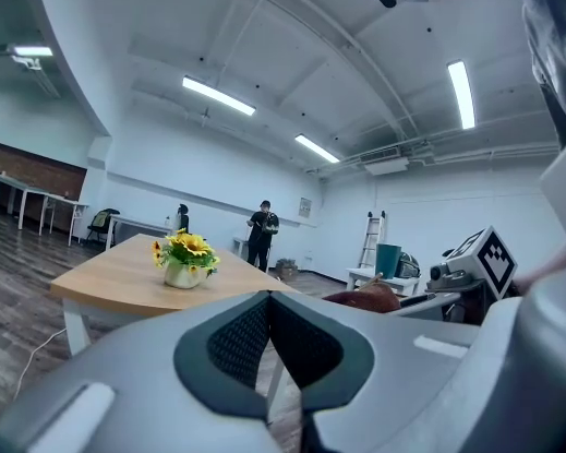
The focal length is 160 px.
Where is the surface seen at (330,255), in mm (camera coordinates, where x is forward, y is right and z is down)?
(4651, 1373, 851)

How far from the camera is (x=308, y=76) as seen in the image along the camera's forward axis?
1950 millimetres

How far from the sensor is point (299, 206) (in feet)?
15.87

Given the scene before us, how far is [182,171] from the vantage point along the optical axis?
2.98m

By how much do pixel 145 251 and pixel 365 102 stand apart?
3.64 metres

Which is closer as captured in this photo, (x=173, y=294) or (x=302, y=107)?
(x=173, y=294)

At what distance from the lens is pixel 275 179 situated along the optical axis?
14.042 feet

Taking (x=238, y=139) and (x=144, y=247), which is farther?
(x=238, y=139)

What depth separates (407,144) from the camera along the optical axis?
282.2 centimetres

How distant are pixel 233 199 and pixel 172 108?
2.46 meters

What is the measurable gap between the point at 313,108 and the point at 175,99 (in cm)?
281.1

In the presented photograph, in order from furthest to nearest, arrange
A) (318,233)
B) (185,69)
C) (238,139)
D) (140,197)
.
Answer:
1. (318,233)
2. (238,139)
3. (140,197)
4. (185,69)

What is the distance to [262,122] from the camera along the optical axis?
3170 mm

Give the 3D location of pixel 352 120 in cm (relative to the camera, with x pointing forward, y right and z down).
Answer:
(288.1, 148.1, -214.4)

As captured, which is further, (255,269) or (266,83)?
(266,83)

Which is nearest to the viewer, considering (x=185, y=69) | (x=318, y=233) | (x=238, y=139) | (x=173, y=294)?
(x=173, y=294)

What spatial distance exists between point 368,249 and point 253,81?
4270mm

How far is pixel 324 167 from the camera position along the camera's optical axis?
4.50 metres

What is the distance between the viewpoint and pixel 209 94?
186.1 cm

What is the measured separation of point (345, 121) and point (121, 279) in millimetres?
3935

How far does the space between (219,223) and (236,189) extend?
886mm

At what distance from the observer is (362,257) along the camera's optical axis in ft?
12.49

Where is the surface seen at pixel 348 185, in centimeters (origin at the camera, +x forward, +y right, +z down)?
(461.6, 194.3, -119.7)
